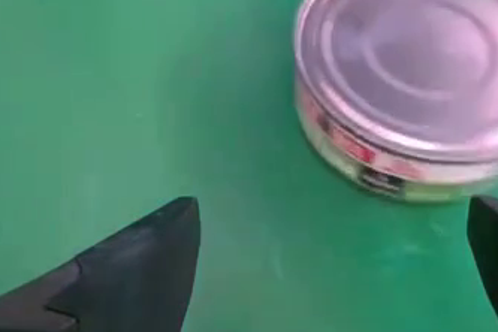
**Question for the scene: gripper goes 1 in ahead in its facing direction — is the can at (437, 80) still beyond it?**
yes

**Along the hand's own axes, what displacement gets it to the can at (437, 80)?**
right: 3.0 cm, then up: 2.1 cm, then forward: 3.8 cm

